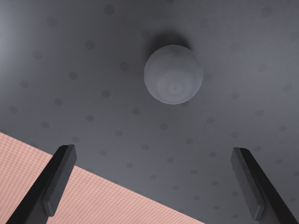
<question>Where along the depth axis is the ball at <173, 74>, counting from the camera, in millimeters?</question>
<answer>The ball at <173, 74> sits about 158 millimeters away.</answer>
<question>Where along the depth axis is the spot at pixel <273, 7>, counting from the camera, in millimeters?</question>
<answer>The spot at pixel <273, 7> sits about 174 millimeters away.</answer>
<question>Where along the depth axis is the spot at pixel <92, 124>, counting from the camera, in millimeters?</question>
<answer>The spot at pixel <92, 124> sits about 232 millimeters away.</answer>
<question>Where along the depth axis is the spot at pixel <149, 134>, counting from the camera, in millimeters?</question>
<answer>The spot at pixel <149, 134> sits about 237 millimeters away.</answer>
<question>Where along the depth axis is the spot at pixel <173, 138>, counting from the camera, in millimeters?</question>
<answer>The spot at pixel <173, 138> sits about 239 millimeters away.</answer>
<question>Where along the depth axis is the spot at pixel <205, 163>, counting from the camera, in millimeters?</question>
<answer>The spot at pixel <205, 163> sits about 258 millimeters away.</answer>
